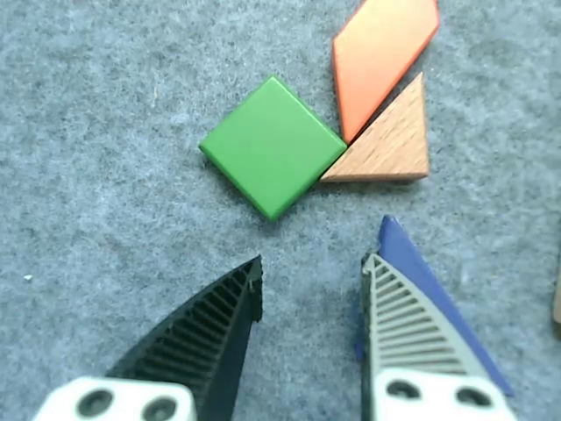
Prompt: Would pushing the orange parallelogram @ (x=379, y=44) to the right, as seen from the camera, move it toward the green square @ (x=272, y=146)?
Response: no

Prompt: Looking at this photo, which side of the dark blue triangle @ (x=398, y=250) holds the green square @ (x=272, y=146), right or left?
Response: left

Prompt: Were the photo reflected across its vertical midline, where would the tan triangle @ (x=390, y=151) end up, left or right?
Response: left

